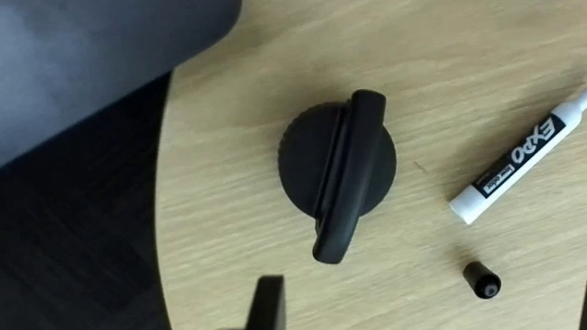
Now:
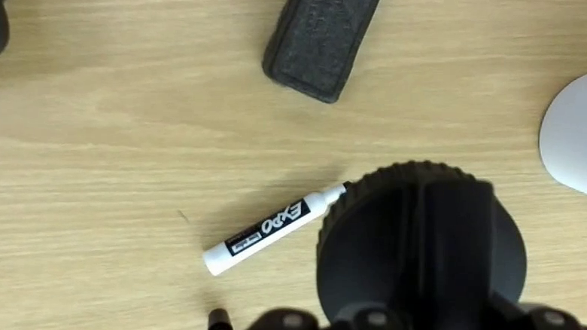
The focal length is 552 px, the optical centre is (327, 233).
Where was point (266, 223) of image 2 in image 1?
[516, 151]
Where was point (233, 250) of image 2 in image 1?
[486, 191]
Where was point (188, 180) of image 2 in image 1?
[419, 125]
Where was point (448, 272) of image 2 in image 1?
moved
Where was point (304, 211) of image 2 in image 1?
[558, 127]
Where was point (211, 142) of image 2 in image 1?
[437, 76]
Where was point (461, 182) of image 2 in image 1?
moved
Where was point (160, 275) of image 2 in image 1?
[406, 238]
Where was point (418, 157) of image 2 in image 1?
out of view
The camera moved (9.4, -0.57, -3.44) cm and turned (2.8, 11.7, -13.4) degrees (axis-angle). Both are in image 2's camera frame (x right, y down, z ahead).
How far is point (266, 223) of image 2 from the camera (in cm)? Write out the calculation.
Match in image 1: (516, 151)
Lens distortion: small
Corrected for the turn = (516, 151) rotated by (-2.8, -11.7, 13.4) degrees = (407, 212)
Parallax in x = 407 - 266 = 141 px
Pixels from centre = 407 - 327 = 80 px
Depth = (focal length × move right - pixels from centre × move ahead) / parallax = (552 × 9.4 - 80 × (-3.44)) / 141 = (5188.8 - (-275.2)) / 141 = 5464 / 141 = 38.8 cm
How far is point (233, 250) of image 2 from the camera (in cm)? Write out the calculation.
Match in image 1: (486, 191)
Lens distortion: small
Corrected for the turn = (486, 191) rotated by (-2.8, -11.7, 13.4) degrees = (372, 243)
Parallax in x = 372 - 233 = 139 px
Pixels from centre = 372 - 327 = 45 px
Depth = (focal length × move right - pixels from centre × move ahead) / parallax = (552 × 9.4 - 45 × (-3.44)) / 139 = (5188.8 - (-154.8)) / 139 = 5343.6 / 139 = 38.4 cm
